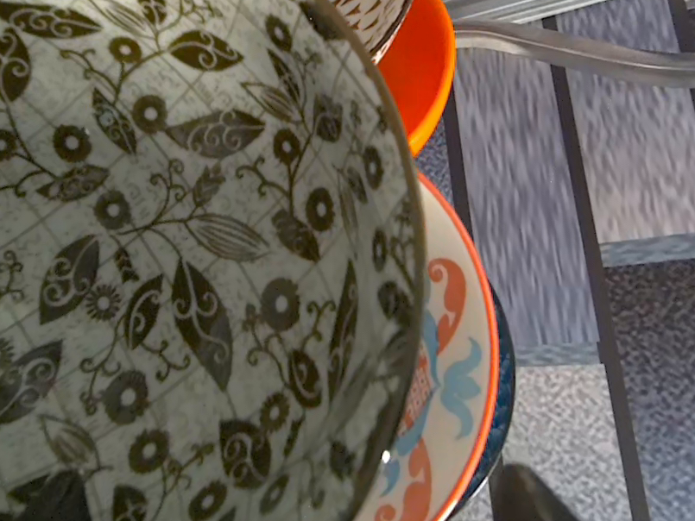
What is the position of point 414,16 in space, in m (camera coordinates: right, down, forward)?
(0.030, -0.105, 0.257)

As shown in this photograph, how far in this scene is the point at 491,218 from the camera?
0.505m

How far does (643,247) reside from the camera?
46.6 centimetres

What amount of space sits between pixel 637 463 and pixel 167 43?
455mm

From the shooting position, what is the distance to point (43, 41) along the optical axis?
108 mm

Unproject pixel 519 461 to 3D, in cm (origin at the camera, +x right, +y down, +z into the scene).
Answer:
(12.7, 13.8, 48.4)

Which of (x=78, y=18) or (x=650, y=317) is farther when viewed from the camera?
(x=650, y=317)

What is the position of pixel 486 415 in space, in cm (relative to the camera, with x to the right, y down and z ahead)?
(3.5, 3.6, 16.1)

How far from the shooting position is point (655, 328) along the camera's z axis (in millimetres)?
460

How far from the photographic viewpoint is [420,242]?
7.9 centimetres

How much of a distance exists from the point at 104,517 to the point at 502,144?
46.0 cm

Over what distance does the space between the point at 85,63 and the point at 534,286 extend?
0.432 meters

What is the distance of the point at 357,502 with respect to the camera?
0.258 ft

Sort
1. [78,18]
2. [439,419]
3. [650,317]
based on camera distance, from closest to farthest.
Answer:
1. [78,18]
2. [439,419]
3. [650,317]

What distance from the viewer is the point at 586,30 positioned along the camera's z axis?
0.492 m

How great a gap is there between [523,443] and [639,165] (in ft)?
0.719

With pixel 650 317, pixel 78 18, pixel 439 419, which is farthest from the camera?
pixel 650 317

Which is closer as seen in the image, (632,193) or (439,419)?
(439,419)

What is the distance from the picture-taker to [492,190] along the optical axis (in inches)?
19.96

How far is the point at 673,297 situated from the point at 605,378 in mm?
74

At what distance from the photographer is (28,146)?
0.115 metres

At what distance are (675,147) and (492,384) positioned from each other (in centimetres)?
38.4
